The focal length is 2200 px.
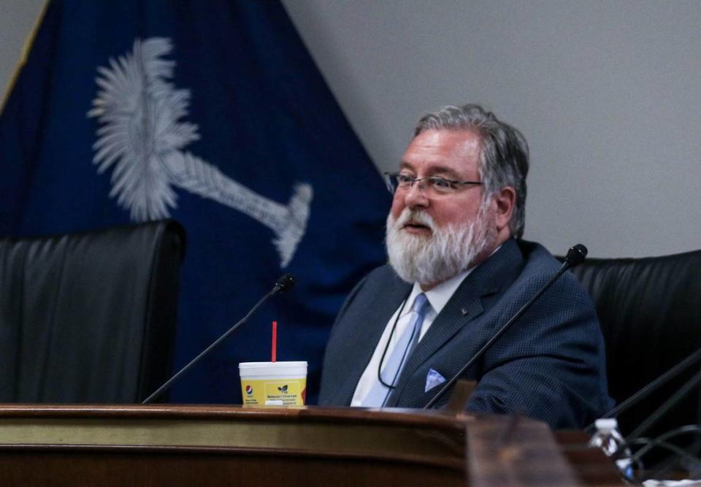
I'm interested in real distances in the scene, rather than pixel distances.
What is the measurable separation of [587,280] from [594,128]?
3.85ft

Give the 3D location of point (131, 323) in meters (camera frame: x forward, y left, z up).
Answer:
(5.51, 0.55, -0.20)

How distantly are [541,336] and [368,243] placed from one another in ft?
6.77

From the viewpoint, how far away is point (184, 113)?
6.98 meters

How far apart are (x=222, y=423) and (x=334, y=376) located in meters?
2.50

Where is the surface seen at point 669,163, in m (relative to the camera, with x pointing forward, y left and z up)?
(6.22, -0.90, 0.23)

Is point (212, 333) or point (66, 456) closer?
point (66, 456)

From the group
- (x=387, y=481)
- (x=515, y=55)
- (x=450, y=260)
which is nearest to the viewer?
(x=387, y=481)

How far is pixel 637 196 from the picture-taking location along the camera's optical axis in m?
6.33

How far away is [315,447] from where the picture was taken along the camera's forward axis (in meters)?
3.01

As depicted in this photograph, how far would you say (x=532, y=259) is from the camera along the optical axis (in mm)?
5324

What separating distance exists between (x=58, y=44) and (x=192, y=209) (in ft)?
2.26

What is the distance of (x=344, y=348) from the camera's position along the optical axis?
5703 mm

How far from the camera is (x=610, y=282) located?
5309 mm

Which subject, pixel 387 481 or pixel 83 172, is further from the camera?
pixel 83 172

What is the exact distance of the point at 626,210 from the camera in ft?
20.9

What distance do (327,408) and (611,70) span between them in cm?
350

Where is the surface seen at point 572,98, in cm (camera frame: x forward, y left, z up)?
(654, -66, 43)

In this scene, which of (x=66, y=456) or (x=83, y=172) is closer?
(x=66, y=456)

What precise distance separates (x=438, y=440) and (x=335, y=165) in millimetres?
4200

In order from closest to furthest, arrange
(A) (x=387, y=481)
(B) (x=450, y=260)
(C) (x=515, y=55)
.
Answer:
(A) (x=387, y=481), (B) (x=450, y=260), (C) (x=515, y=55)

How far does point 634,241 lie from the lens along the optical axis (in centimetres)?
637

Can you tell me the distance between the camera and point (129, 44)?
23.1 ft
